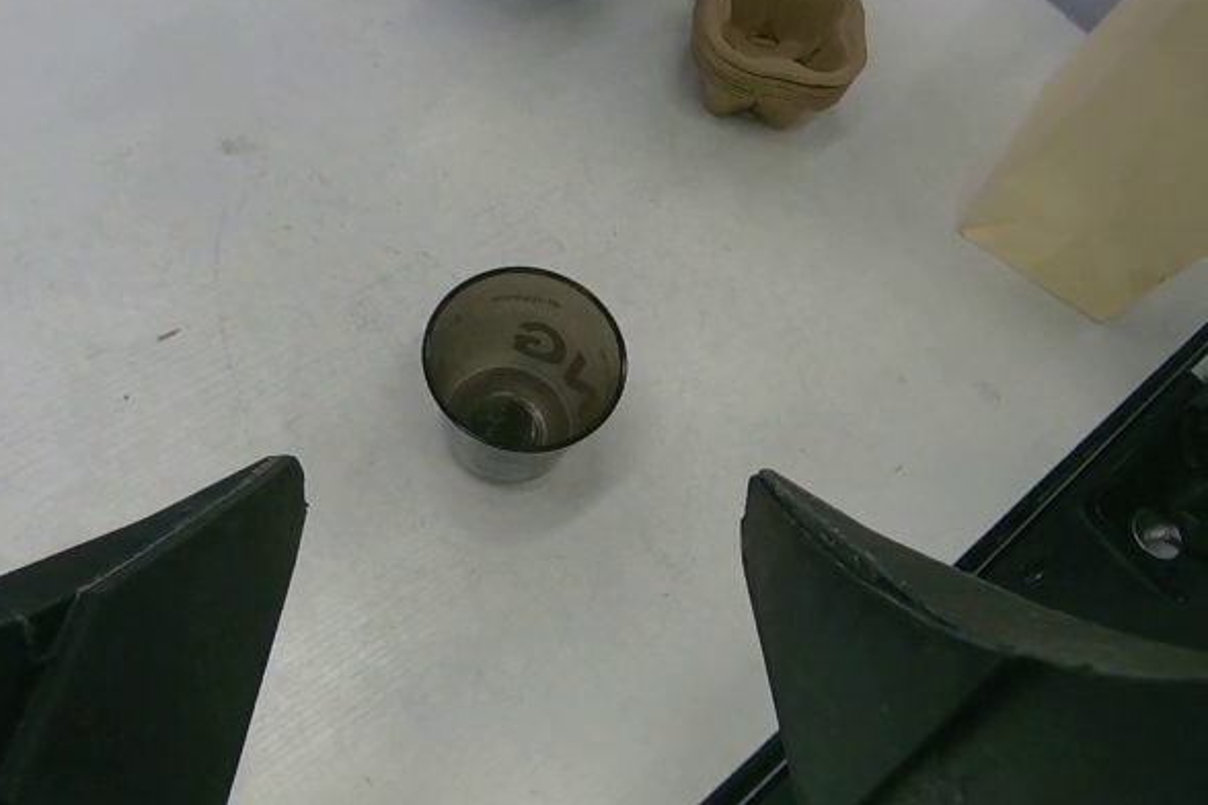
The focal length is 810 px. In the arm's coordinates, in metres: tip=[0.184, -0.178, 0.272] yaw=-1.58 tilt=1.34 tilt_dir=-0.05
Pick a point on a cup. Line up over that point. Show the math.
Cup: at (524, 358)
Where the gripper would land: (452, 660)
Error right in the picture ≈ 0.028 m
Error up in the picture ≈ 0.147 m
Picture right, in the arm's axes = (cos(yaw), sin(yaw)) = (cos(-1.58), sin(-1.58)) = (-0.009, -1.000)
Picture up, in the arm's axes = (-sin(yaw), cos(yaw)) = (1.000, -0.009)
Move = error right × picture right + error up × picture up = 0.028 × (-0.009, -1.000) + 0.147 × (1.000, -0.009) = (0.147, -0.029) m
New position = tip + move = (0.184, -0.178) + (0.147, -0.029) = (0.331, -0.207) m
Length of the move = √(0.147² + (-0.029)²) = 0.150 m
Lined up before the move (within 0.02 m)? 0.150 ≥ 0.02, so no
